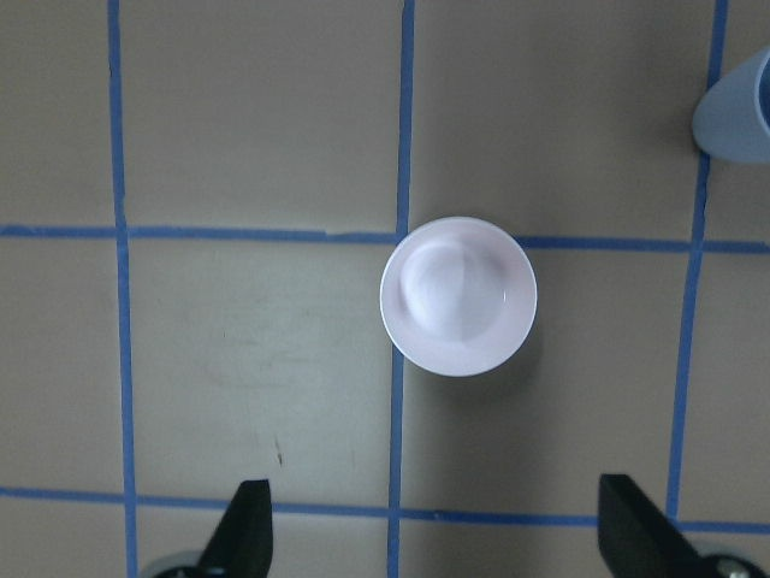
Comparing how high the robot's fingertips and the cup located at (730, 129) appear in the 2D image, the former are lower.
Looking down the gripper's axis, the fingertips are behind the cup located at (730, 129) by 26 centimeters.
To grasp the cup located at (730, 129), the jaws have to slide right.
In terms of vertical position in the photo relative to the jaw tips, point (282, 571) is further down.
